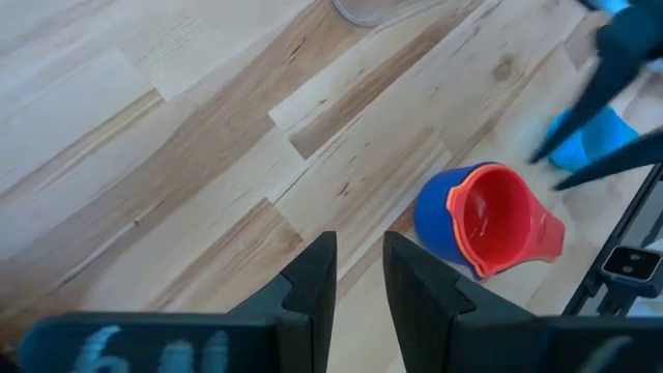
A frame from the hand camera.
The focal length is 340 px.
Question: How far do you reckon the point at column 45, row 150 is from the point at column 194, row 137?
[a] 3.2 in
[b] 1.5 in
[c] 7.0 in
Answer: a

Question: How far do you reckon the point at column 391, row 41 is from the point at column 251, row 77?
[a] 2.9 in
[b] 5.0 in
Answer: b

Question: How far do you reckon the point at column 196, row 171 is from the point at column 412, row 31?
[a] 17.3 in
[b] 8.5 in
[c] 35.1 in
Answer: b

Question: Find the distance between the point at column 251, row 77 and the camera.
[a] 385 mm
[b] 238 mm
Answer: b

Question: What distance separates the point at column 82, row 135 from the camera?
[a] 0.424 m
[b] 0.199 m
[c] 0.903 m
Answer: b

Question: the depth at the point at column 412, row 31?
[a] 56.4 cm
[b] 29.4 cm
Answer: b

